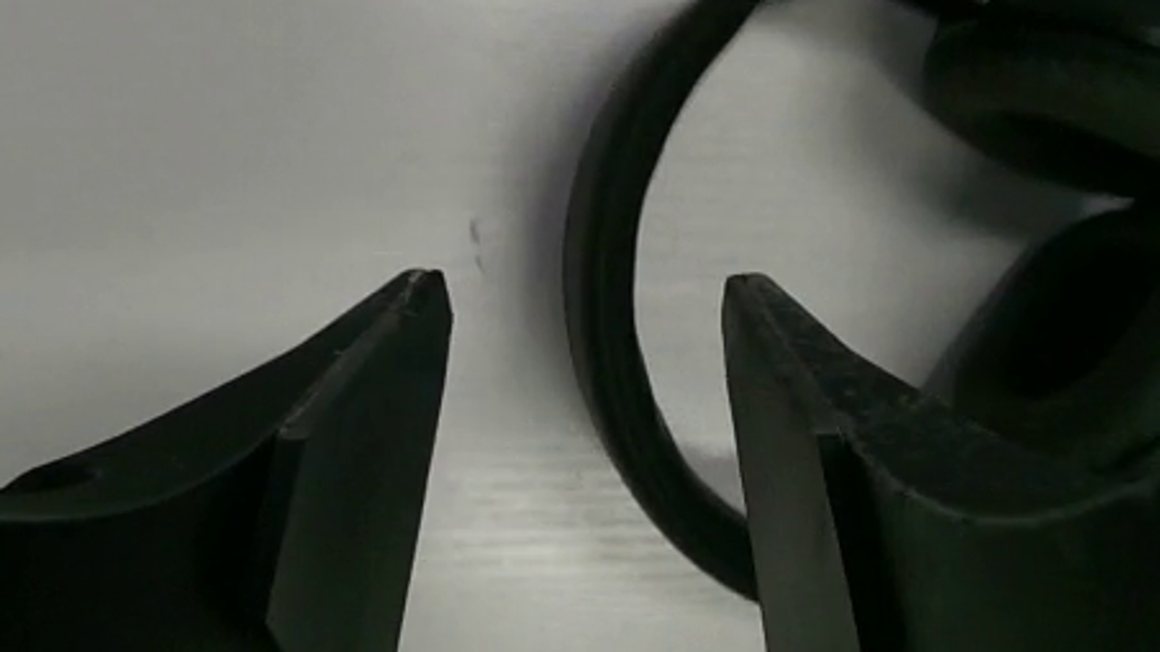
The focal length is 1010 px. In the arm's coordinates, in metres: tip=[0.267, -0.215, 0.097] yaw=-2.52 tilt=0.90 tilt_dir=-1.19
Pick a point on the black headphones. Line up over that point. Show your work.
Black headphones: pixel (1143, 337)
Spot straight below the gripper: (485, 244)
Offset right in the picture: about 0.136 m
Offset up in the picture: about -0.020 m
Picture right, in the arm's axes = (cos(yaw), sin(yaw)) = (cos(-2.52), sin(-2.52)) = (-0.813, -0.582)
Picture up, in the arm's axes = (-sin(yaw), cos(yaw)) = (0.582, -0.813)
Move = offset right * picture right + offset up * picture up = 0.136 * (-0.813, -0.582) + (-0.020) * (0.582, -0.813) = (-0.122, -0.063) m
Target = tip + move = (0.267, -0.215) + (-0.122, -0.063) = (0.145, -0.278) m
Distance to move = sqrt((-0.122)^2 + (-0.063)^2) = 0.137 m
Lined up before the move (within 0.02 m)? 0.137 >= 0.02, so no
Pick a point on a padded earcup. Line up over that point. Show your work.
Padded earcup: pixel (1109, 78)
Spot straight below the gripper: (485, 244)
Offset right in the picture: about 0.126 m
Offset up in the picture: about 0.037 m
Picture right, in the arm's axes = (cos(yaw), sin(yaw)) = (cos(-2.52), sin(-2.52)) = (-0.813, -0.582)
Picture up, in the arm's axes = (-sin(yaw), cos(yaw)) = (0.582, -0.813)
Move = offset right * picture right + offset up * picture up = 0.126 * (-0.813, -0.582) + 0.037 * (0.582, -0.813) = (-0.081, -0.103) m
Target = tip + move = (0.267, -0.215) + (-0.081, -0.103) = (0.186, -0.318) m
Distance to move = sqrt((-0.081)^2 + (-0.103)^2) = 0.131 m
Lined up before the move (within 0.02 m)? 0.131 >= 0.02, so no
